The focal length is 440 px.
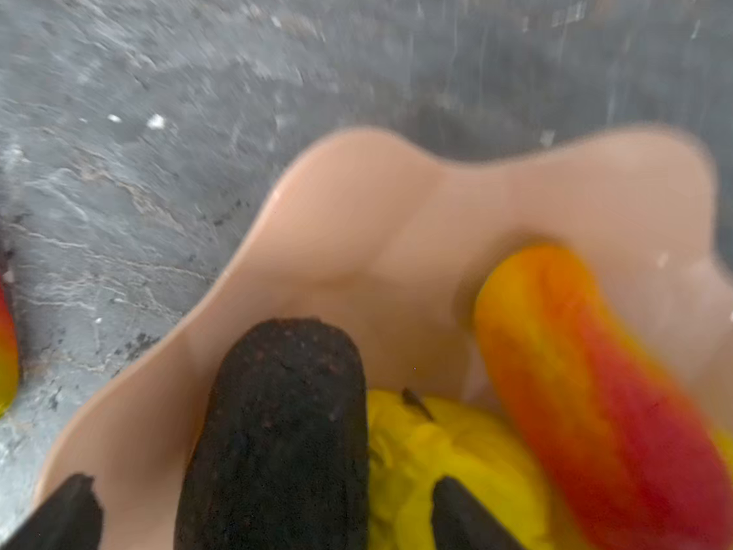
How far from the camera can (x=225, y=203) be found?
168 millimetres

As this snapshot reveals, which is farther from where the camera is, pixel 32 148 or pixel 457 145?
pixel 457 145

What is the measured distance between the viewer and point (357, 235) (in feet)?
0.438

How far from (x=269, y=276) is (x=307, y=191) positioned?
0.084ft

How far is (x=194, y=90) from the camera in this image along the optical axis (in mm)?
165

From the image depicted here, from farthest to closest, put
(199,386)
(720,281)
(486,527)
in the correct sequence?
(720,281) > (199,386) > (486,527)

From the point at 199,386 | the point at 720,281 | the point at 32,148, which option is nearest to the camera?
the point at 199,386

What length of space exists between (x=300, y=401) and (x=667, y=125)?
0.223 m

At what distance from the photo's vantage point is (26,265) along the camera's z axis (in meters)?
0.143

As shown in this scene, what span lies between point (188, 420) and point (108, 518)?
2.8 centimetres

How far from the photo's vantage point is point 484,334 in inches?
6.25

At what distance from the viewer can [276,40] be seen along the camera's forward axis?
17.7 centimetres

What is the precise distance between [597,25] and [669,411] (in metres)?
0.174

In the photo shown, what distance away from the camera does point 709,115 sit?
24.6 cm

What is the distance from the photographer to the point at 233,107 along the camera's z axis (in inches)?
6.70

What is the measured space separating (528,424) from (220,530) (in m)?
0.092

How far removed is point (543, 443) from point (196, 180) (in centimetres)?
14.2

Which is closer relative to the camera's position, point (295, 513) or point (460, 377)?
point (295, 513)

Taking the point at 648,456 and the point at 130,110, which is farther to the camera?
the point at 130,110

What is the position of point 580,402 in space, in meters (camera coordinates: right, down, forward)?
(0.054, 0.031, 0.135)

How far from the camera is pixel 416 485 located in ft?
0.423

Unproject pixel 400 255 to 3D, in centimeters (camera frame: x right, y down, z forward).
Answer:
(0.9, -0.6, 14.9)

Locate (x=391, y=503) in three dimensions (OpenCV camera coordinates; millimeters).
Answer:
(5, 57, 127)
